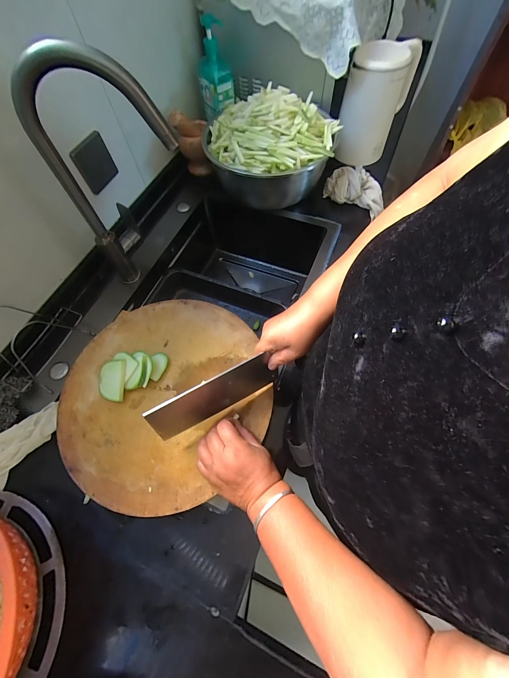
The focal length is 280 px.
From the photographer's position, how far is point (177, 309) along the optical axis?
0.532m

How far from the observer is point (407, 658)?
20.4 cm

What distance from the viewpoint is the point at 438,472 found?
137 millimetres

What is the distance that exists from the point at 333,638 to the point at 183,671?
0.273m

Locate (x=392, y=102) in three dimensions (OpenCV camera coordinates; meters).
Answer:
(0.303, -0.523, 0.602)

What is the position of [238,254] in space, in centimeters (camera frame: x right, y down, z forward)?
(-5.2, -26.5, 85.5)

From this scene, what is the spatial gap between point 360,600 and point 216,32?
2.933 ft

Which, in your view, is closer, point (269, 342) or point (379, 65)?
point (269, 342)

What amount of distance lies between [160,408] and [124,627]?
12.63 inches

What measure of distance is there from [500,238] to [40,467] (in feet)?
2.122

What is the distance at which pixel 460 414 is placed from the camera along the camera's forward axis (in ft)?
0.458

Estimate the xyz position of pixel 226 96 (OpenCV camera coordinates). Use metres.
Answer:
(-0.065, -0.566, 0.634)

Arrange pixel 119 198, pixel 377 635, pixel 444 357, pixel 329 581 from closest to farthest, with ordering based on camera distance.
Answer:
1. pixel 444 357
2. pixel 377 635
3. pixel 329 581
4. pixel 119 198

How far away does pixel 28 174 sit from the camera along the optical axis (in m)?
0.441

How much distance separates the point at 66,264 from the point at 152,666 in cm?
66.9

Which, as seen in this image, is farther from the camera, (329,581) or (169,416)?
(169,416)

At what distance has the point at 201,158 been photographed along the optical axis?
681mm

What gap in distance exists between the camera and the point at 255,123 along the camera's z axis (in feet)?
1.855

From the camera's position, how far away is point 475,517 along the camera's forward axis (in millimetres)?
120

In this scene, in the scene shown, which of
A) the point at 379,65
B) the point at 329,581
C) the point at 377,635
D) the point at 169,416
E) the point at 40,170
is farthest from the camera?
the point at 379,65

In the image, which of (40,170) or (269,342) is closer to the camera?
(269,342)

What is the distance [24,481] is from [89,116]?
66.0 centimetres

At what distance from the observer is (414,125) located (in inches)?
38.59
